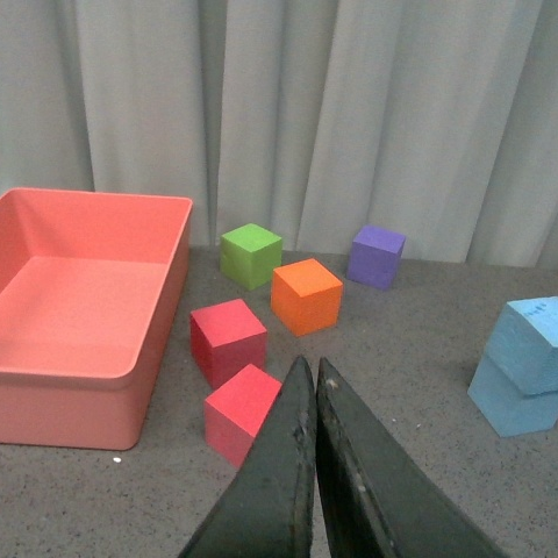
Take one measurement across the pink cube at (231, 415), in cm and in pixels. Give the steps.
Real size ≈ 7.9 cm
Endpoints: (214, 449), (256, 367)
Apparent size = √((256 − 214)² + (449 − 367)²) = 92 px
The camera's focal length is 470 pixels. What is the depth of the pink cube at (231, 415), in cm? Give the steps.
Distance from the camera = focal length × real size / apparent size = 470 × 7.9 / 92 = 40.4 cm
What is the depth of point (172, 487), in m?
0.38
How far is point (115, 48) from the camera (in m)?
0.57
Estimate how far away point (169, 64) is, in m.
0.58
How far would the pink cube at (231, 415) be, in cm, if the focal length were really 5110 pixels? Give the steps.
Distance from the camera = focal length × real size / apparent size = 5110 × 7.9 / 92 = 438.8 cm
